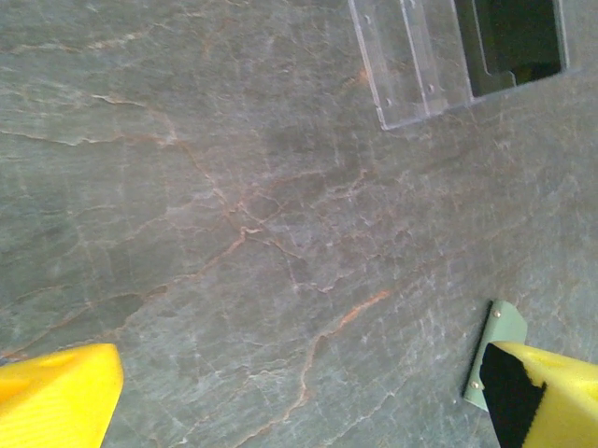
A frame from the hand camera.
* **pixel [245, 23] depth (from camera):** 21.8 centimetres
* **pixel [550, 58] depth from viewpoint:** 23.7 centimetres
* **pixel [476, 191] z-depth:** 36.1 centimetres
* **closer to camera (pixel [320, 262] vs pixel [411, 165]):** pixel [320, 262]
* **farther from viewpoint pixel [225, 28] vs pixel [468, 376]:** pixel [468, 376]
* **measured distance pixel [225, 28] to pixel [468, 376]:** 37.1 centimetres
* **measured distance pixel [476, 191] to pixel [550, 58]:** 14.6 centimetres
